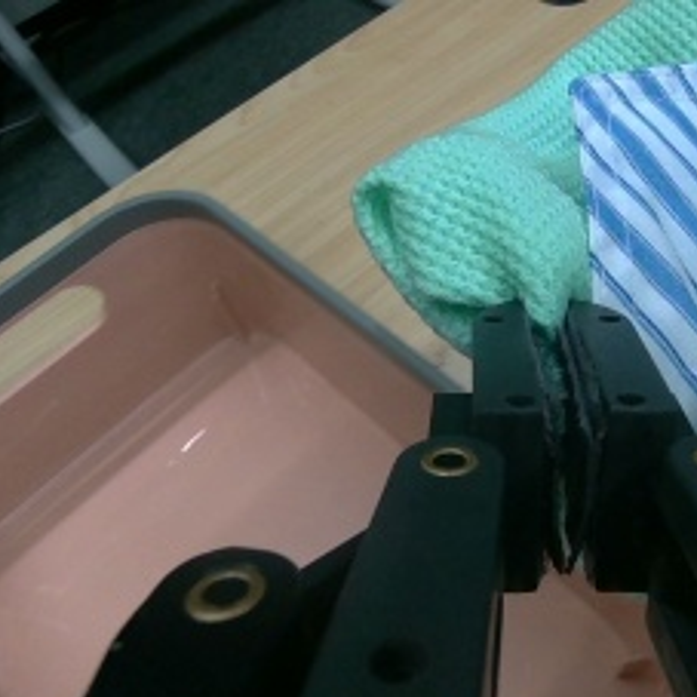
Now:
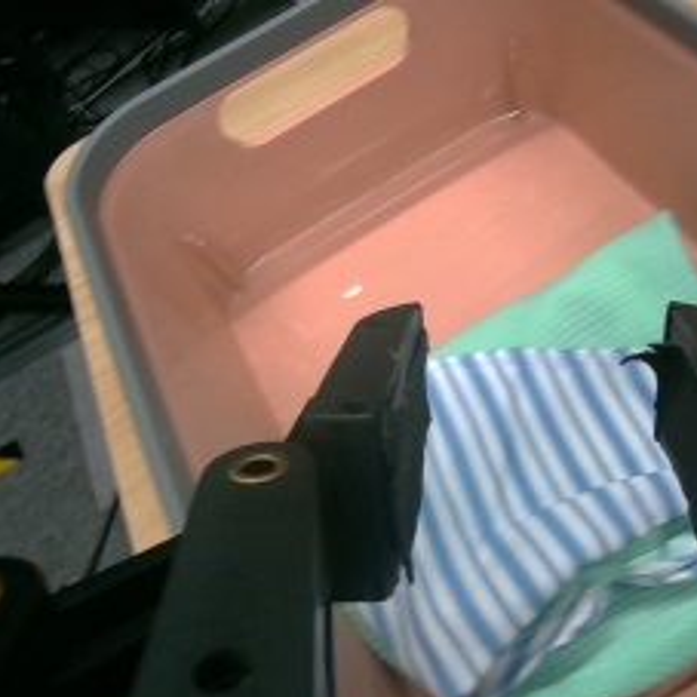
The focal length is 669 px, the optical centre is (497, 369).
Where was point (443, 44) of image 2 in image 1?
[144, 299]
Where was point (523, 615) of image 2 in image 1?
out of view
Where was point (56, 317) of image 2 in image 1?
out of view
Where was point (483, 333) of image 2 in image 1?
hidden
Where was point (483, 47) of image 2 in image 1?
[188, 291]
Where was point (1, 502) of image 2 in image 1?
out of view
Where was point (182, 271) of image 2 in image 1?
out of view
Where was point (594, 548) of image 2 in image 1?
out of view
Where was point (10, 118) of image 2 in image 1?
out of view
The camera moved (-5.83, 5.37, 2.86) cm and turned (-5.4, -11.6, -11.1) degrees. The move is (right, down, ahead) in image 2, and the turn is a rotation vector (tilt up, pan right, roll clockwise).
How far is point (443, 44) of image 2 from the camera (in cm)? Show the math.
In image 1: (144, 299)
Lens distortion: small
With the camera's turn undone = (144, 299) rotated by (5.4, 11.6, 11.1) degrees = (321, 192)
Parallax in y = 192 - 44 = 148 px
Pixels from centre = 192 - 369 = -177 px
Depth = (focal length * move down - pixels from centre * move ahead) / parallax = (669 * 5.37 - (-177) * 2.86) / 148 = (3592.53 - (-506.22)) / 148 = 4098.75 / 148 = 27.7 cm
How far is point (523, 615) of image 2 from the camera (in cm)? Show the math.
In image 1: out of view, so can't triangulate
Depth by eye: about 17.3 cm
